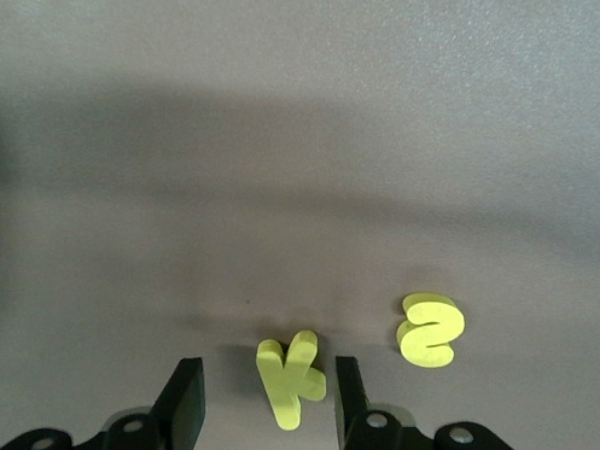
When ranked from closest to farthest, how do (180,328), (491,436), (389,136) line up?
(491,436), (389,136), (180,328)

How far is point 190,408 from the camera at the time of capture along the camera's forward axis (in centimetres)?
14.7

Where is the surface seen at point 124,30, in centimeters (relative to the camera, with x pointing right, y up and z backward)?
(-5.3, 5.9, -13.8)

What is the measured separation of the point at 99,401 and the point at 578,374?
0.176 metres

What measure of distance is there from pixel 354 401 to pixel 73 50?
133 mm

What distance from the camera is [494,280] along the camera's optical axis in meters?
0.159

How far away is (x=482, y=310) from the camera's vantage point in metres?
0.162

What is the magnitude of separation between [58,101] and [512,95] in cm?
14.1

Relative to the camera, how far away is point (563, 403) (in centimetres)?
17.3

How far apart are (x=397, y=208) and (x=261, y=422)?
0.315 feet

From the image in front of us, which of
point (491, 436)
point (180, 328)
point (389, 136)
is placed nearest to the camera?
point (491, 436)

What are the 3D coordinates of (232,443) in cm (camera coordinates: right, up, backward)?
(-2.6, -8.3, -18.1)

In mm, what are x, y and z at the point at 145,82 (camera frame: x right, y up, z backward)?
(-48, 44, -142)

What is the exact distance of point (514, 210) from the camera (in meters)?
0.151

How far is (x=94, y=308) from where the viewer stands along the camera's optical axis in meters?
0.166

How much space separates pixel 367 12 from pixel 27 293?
148mm

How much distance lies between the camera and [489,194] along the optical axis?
0.492 ft

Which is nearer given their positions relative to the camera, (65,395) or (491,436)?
(491,436)

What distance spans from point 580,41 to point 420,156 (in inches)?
2.22

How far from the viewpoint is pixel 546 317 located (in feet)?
0.533

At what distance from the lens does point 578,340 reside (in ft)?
0.541

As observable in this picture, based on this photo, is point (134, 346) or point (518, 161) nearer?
point (518, 161)
